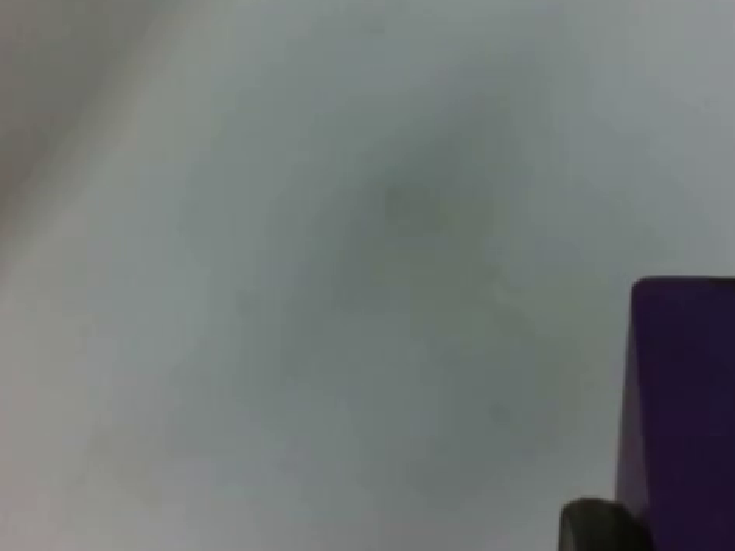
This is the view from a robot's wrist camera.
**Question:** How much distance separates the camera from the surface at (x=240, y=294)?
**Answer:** 12.2 inches.

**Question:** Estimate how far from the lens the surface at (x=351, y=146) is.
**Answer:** 12.9 inches.

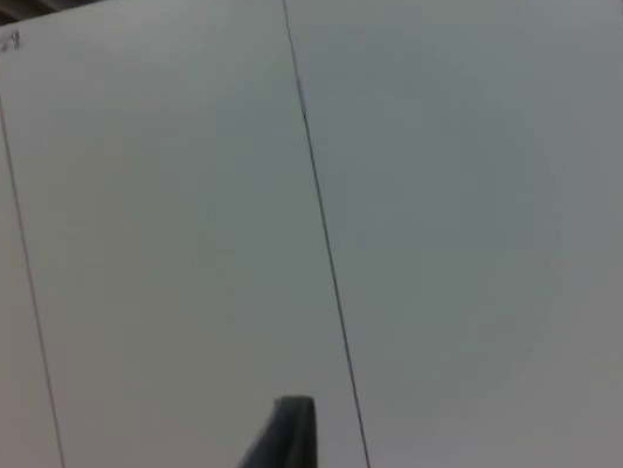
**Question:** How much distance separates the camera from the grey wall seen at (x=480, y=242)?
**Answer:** 27.2 inches.

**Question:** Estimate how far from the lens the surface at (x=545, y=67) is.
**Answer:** 26.2 inches.

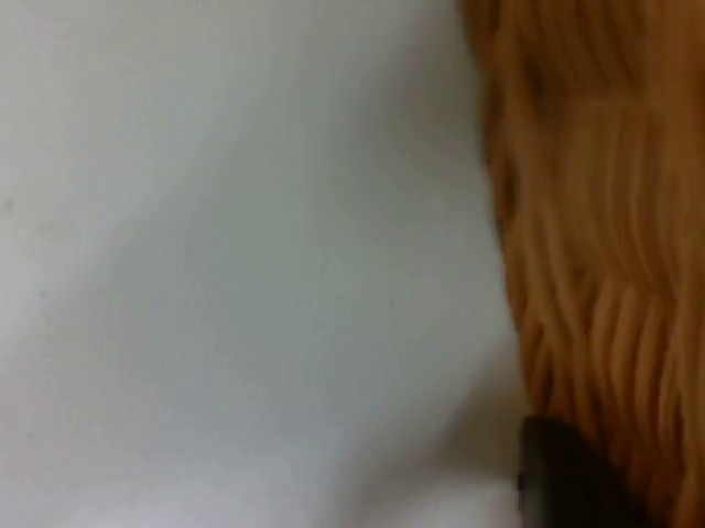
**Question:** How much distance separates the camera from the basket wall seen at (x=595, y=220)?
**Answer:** 3.9 inches.

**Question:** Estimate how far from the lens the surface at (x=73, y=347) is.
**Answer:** 3.6 inches.

